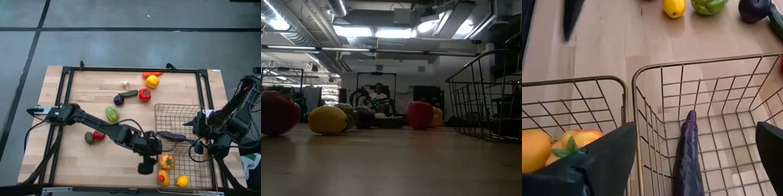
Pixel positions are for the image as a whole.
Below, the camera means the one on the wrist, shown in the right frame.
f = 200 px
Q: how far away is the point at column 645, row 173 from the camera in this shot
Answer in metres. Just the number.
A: 0.300
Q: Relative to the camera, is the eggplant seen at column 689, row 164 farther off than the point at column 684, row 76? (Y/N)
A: N
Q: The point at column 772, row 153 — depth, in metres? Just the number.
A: 0.087
